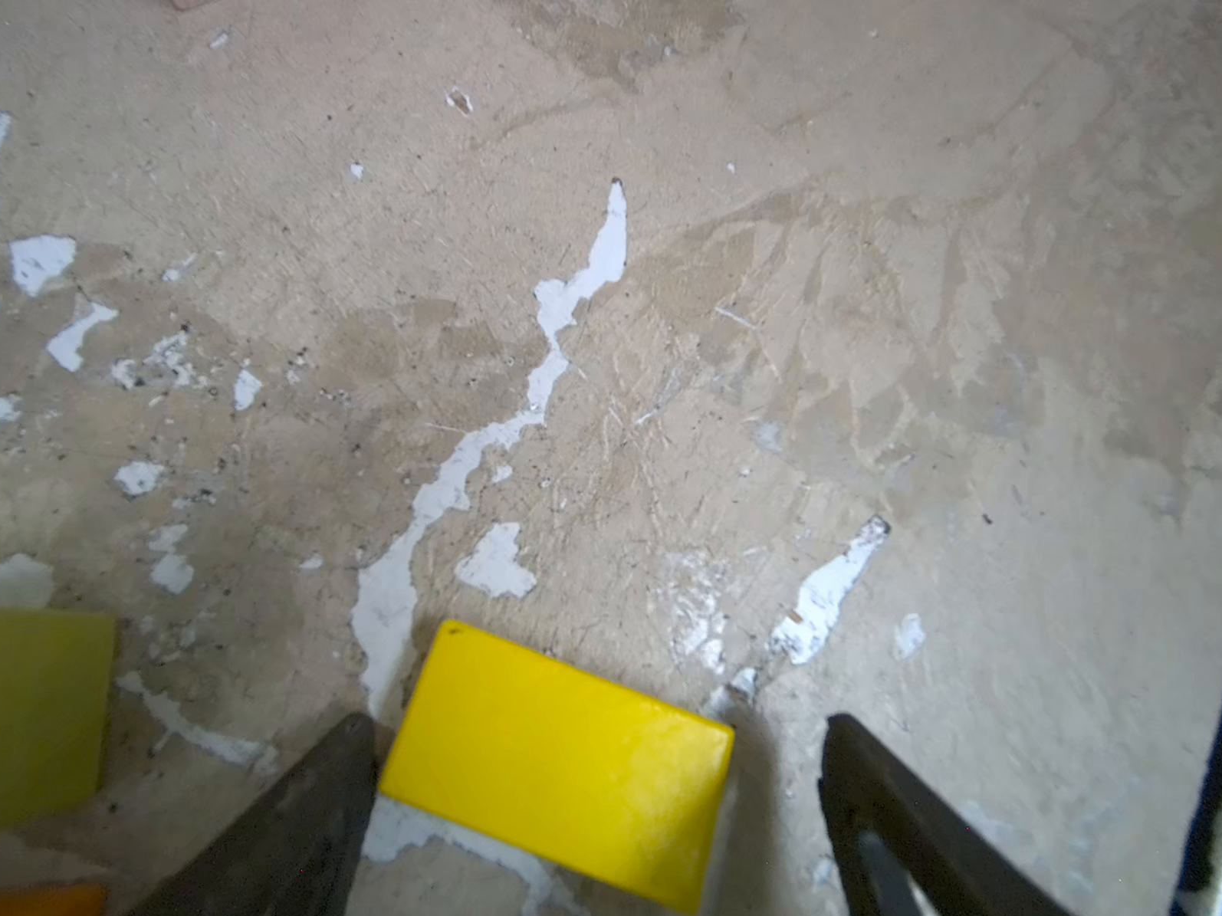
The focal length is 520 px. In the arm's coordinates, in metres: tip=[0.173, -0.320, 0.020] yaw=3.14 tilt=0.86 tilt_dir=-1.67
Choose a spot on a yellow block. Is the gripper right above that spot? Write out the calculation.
Yellow block: pixel (549, 758)
Going straight down, the gripper lands at: (595, 752)
Offset right in the image: about -0.008 m
Offset up in the image: about -0.001 m
Image right, in the arm's axes = (cos(yaw), sin(yaw)) = (cos(3.14), sin(3.14)) = (-1.000, 0.002)
Image up, in the arm's axes = (-sin(yaw), cos(yaw)) = (-0.002, -1.000)
Move = offset right * image right + offset up * image up = -0.008 * (-1.000, 0.002) + (-0.001) * (-0.002, -1.000) = (0.008, 0.001) m
Goal = tip + move = (0.173, -0.320) + (0.008, 0.001) = (0.181, -0.319) m
Length of the move = sqrt(0.008^2 + 0.001^2) = 0.008 m
Lined up (within 0.02 m)? 0.008 < 0.02, so yes
